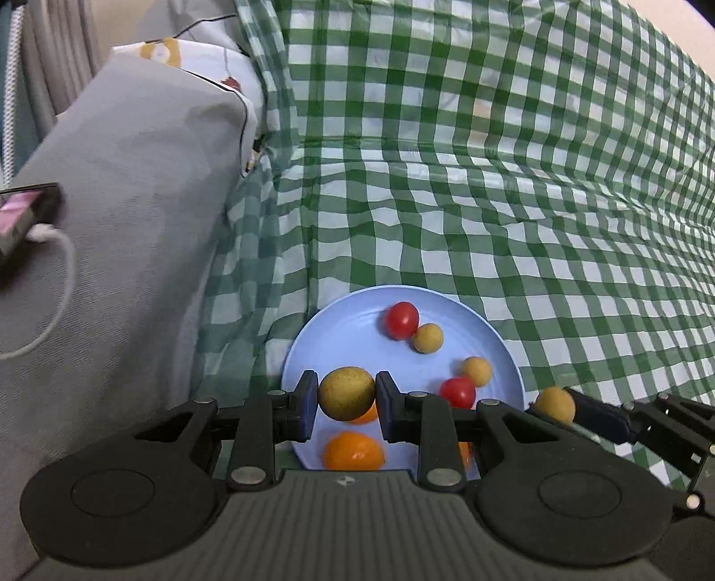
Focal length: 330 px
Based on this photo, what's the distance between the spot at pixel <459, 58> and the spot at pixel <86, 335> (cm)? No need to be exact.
I get 55 cm.
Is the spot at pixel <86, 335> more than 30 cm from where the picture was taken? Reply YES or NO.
NO.
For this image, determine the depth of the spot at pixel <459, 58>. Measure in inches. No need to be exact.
The camera is 15 in from the spot at pixel <459, 58>.
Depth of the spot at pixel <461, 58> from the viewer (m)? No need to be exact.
It's roughly 0.38 m from the lens.
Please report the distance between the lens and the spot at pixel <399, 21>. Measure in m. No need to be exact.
It's 0.35 m away.
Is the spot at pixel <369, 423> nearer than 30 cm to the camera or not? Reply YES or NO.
YES.
